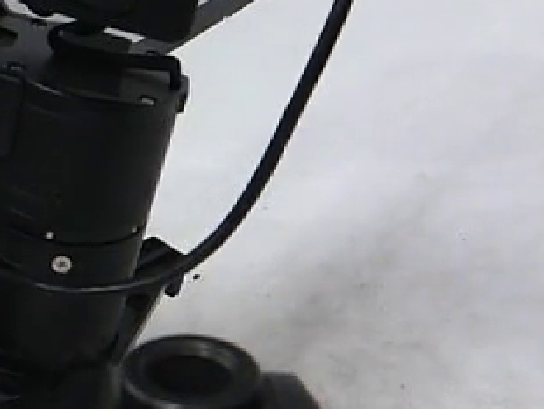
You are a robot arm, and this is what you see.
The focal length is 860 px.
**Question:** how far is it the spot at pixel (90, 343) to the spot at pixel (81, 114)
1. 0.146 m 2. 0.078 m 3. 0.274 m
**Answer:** 2

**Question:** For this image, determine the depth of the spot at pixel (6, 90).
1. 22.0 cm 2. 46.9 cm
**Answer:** 1

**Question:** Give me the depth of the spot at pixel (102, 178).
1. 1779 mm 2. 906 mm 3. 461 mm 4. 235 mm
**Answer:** 4

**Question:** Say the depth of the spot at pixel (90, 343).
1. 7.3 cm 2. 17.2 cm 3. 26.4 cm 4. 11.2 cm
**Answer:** 3

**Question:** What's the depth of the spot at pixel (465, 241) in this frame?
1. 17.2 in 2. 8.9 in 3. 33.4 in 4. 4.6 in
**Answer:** 1

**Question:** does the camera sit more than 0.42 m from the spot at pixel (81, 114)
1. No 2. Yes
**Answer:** 1

